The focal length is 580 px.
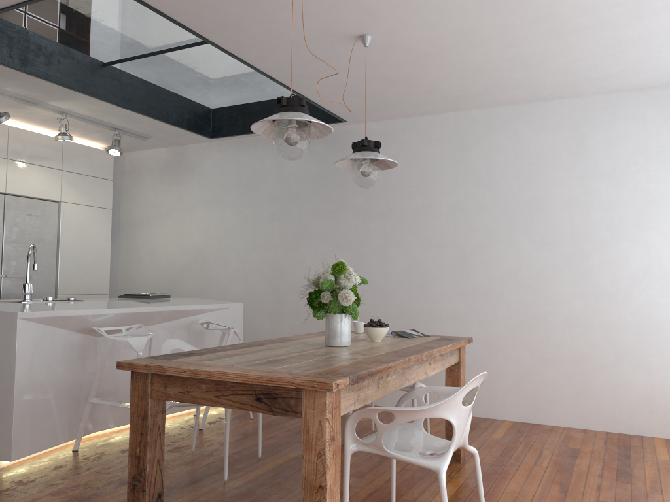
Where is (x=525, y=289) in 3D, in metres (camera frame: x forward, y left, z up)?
(4.53, -1.48, -0.30)

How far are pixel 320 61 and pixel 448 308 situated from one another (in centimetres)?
224

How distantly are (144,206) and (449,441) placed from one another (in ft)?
15.9

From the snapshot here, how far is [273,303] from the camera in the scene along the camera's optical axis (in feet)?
18.3

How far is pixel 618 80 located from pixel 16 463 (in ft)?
15.1

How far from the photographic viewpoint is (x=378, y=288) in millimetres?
5088

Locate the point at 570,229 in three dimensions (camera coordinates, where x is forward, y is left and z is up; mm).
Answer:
(4405, -1791, 161)

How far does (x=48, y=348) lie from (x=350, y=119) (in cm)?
304

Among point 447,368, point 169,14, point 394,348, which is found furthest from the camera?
point 447,368

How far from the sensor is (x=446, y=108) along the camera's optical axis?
4.77 m

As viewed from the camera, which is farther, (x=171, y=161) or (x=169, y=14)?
(x=171, y=161)

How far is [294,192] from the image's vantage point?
553 cm

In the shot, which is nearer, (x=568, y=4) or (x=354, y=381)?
(x=354, y=381)

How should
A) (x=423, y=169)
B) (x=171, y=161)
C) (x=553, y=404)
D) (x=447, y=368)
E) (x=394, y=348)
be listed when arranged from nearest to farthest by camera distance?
1. (x=394, y=348)
2. (x=447, y=368)
3. (x=553, y=404)
4. (x=423, y=169)
5. (x=171, y=161)

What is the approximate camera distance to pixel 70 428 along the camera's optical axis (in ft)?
11.8

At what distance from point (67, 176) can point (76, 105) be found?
1.17m

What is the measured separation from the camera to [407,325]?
4949mm

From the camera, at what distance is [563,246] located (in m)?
4.42

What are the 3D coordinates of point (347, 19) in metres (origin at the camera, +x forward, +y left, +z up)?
(3.19, -0.07, 1.28)

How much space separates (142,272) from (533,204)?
4.13 meters

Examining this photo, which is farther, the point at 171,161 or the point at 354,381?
the point at 171,161

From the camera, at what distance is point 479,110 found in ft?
15.7

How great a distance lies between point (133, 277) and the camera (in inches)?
252
